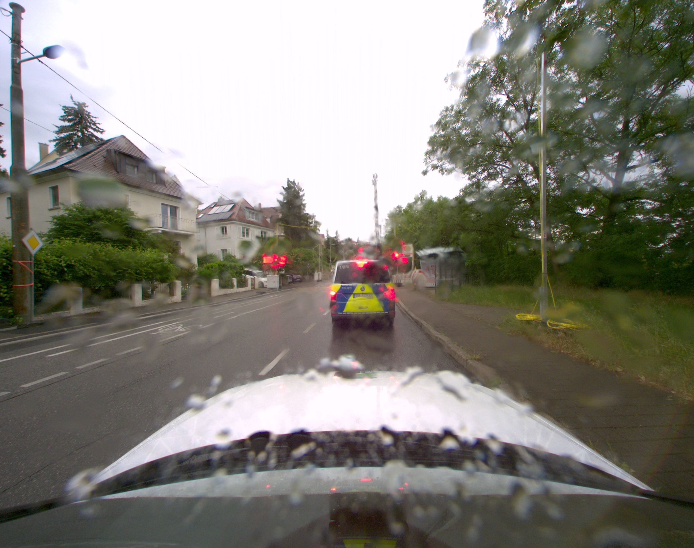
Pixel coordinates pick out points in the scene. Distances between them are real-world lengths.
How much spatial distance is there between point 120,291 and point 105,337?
22.1 feet

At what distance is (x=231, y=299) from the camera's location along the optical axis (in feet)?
51.8

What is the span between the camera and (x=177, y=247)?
2143cm

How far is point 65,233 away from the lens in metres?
13.0

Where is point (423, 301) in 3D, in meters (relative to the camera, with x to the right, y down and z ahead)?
(3.37, 1.36, 12.20)

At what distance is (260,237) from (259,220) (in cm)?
308

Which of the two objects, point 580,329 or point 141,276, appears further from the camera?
point 141,276

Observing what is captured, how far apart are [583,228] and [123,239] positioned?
28809mm

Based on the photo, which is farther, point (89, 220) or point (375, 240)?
point (375, 240)

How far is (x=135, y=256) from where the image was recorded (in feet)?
39.3

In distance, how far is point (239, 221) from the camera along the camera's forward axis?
1374 inches

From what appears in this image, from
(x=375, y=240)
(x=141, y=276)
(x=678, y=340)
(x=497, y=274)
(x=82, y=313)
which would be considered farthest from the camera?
(x=375, y=240)

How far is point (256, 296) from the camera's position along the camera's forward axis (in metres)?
17.9

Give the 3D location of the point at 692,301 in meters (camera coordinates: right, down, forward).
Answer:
(10.64, 0.88, 8.11)

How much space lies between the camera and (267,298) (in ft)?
54.0

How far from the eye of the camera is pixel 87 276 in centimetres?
980

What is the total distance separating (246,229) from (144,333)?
34.6m

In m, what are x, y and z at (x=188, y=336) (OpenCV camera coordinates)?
(-4.06, 1.57, 6.45)

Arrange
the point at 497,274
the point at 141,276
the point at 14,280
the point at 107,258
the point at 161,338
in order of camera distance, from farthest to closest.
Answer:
the point at 497,274 > the point at 141,276 > the point at 107,258 > the point at 14,280 > the point at 161,338

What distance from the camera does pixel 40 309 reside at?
8523mm

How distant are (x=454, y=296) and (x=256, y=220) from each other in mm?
34091

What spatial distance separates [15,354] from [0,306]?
4707mm
